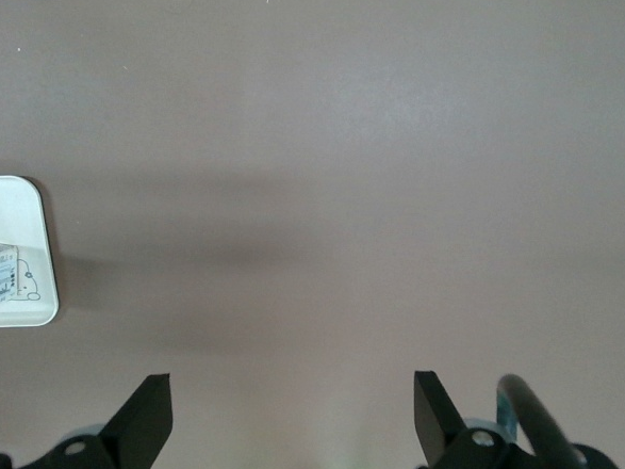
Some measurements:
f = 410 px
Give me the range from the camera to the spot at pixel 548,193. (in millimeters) Its depth is about 569mm.
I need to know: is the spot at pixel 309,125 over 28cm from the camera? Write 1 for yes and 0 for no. 1
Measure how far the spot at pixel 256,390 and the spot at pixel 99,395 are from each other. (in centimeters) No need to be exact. Looks like 25cm.
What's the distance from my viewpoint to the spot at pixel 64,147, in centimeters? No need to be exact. About 56cm.
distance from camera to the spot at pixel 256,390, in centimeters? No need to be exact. It's 65cm away.
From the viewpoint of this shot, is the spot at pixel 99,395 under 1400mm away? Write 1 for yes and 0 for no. 1
